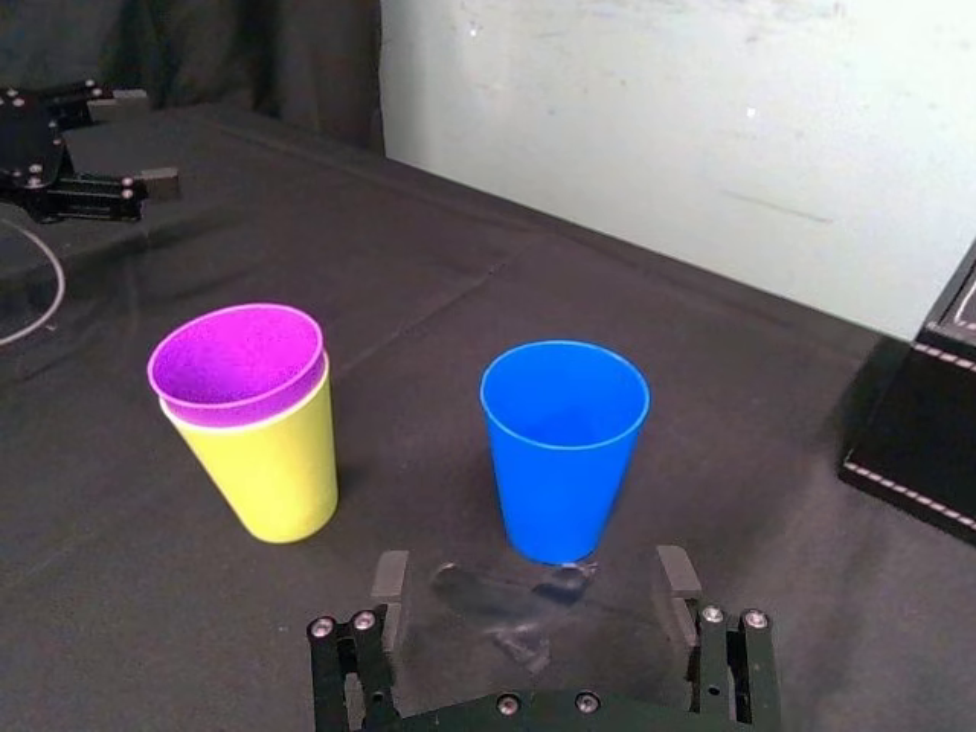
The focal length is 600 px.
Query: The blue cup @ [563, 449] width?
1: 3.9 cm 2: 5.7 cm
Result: 2
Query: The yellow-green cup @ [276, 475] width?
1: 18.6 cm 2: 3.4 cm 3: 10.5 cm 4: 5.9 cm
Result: 4
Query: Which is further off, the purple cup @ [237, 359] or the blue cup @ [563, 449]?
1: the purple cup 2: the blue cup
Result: 1
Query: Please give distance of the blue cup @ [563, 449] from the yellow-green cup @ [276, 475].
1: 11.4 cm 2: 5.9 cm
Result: 1
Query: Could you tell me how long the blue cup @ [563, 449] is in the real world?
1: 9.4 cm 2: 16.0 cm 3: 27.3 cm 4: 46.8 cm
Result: 1
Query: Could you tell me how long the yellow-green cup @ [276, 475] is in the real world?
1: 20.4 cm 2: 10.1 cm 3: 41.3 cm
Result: 2
